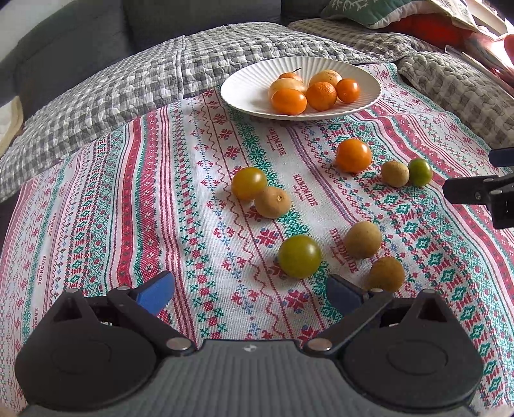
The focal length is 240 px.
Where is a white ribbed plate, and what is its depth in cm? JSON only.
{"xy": [245, 90], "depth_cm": 30.0}
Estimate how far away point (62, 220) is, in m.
0.241
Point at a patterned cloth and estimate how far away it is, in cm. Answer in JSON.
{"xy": [143, 201], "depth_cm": 22.4}
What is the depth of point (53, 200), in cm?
28.0
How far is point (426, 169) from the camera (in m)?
0.175
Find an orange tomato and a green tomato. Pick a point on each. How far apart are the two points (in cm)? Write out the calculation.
Orange tomato: pixel (354, 155), depth: about 20.0 cm
Green tomato: pixel (300, 257), depth: about 15.3 cm
Gap in the image plane: about 10.4 cm
Depth gap = 20.0 - 15.3 = 4.7 cm
Straight-line distance = sqrt(gap in the image plane^2 + depth gap^2) = sqrt(10.4^2 + 4.7^2) = 11.4 cm
